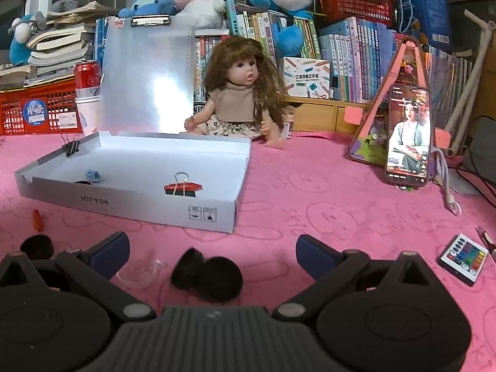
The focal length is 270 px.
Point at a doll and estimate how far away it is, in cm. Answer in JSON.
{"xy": [242, 80], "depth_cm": 51.1}
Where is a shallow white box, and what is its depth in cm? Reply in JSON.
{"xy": [134, 165], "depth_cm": 40.6}
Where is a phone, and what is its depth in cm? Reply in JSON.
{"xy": [410, 125], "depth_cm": 34.1}
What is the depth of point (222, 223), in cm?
24.6
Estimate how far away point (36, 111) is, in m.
0.626
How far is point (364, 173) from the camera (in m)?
0.398
